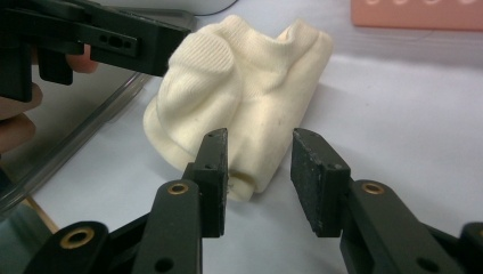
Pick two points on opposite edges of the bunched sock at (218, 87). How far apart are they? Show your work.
Actual span ~ 5.9 cm
Edges: (169, 64), (298, 125)
Apparent span = sqrt((298 - 169)**2 + (125 - 64)**2) = 143 px
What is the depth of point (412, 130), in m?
0.114
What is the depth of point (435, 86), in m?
0.124
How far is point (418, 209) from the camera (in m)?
0.095
